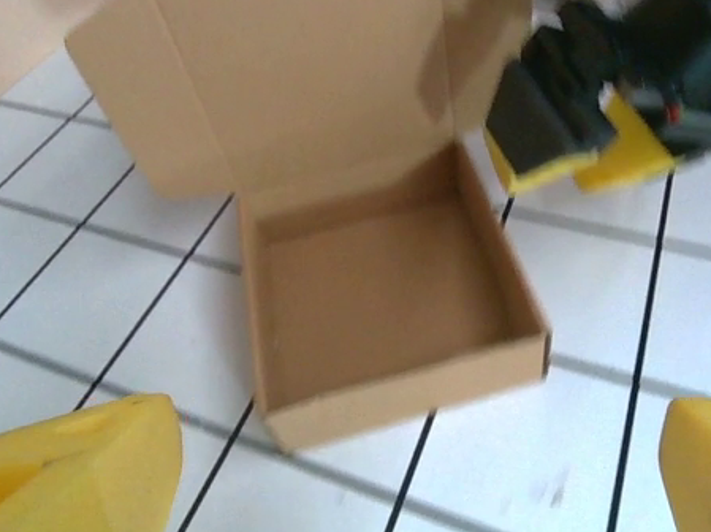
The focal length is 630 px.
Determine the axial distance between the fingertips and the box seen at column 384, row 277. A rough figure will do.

11 inches

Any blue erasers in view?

no

